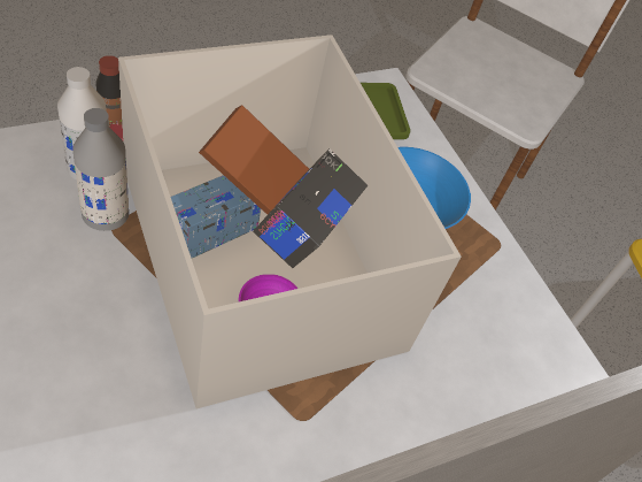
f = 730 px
Operator: From the camera's viewpoint, is the spot at pixel (393, 129) closer in than the spot at pixel (567, 335)?
A) No B) Yes
Robot: A
Operator: Using depth, how far is the bottle seen at (101, 173) from the box seen at (253, 159)?
A) 10.0 centimetres B) 14.1 centimetres C) 19.9 centimetres
Robot: C
Operator: i need the depth for the spot at pixel (338, 289)
A) 78.3 centimetres B) 36.2 centimetres
Robot: A
Operator: The box seen at (253, 159) is less than 74 centimetres from camera, true?
A) Yes B) No
Robot: B
Operator: Find the distance between the bottle seen at (101, 173) and the camera.
A) 55.3 centimetres B) 94.0 centimetres C) 160.0 centimetres
Robot: B
Operator: What is the depth value of the spot at pixel (154, 111)?
A) 145.9 centimetres B) 101.8 centimetres C) 209.1 centimetres
Robot: B
